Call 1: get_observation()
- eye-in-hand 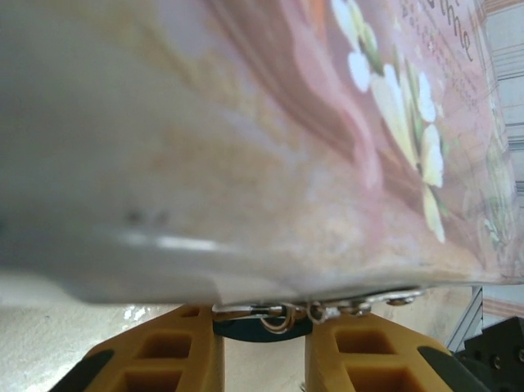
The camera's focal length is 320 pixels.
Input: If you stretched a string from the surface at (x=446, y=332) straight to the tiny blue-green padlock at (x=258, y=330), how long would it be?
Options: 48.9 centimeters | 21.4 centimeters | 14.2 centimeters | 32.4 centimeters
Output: 48.9 centimeters
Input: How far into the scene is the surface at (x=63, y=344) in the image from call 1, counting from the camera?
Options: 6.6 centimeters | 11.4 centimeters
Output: 11.4 centimeters
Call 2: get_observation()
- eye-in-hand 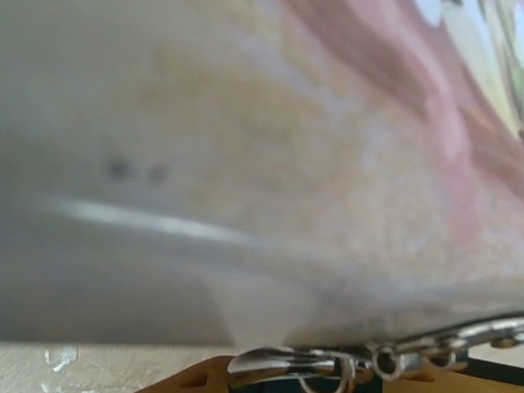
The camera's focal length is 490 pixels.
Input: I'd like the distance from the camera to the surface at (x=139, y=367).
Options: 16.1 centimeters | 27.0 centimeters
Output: 16.1 centimeters
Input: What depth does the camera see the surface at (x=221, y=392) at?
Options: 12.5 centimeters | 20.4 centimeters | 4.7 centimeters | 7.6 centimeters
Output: 7.6 centimeters
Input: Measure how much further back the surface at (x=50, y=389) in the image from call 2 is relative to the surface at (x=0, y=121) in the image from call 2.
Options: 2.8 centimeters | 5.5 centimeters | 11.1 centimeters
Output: 11.1 centimeters
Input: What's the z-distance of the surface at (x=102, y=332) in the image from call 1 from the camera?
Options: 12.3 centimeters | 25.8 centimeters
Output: 12.3 centimeters
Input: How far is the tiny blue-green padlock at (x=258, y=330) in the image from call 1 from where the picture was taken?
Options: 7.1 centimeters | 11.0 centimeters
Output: 7.1 centimeters
